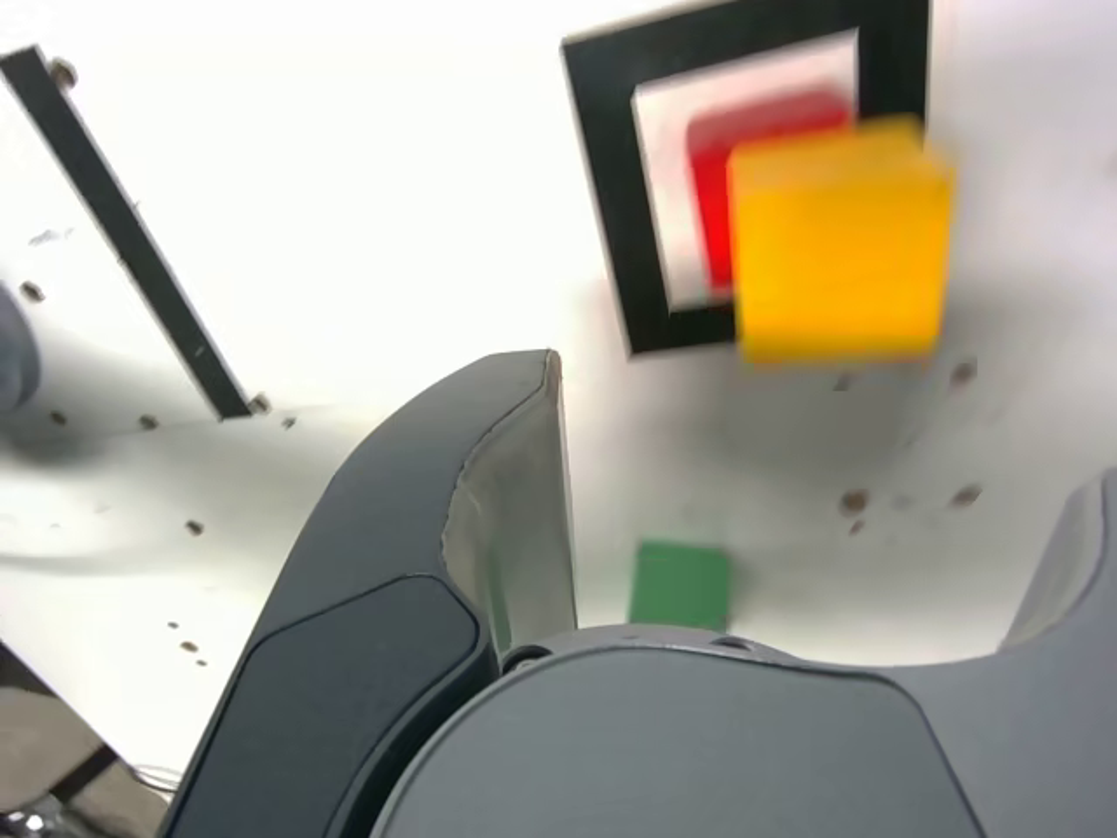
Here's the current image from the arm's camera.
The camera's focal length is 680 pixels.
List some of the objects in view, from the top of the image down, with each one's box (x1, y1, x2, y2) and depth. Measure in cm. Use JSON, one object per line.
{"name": "red block", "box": [686, 89, 853, 290], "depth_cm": 17.4}
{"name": "yellow block", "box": [728, 117, 953, 361], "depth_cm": 13.3}
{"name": "green block", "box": [628, 541, 730, 632], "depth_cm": 28.5}

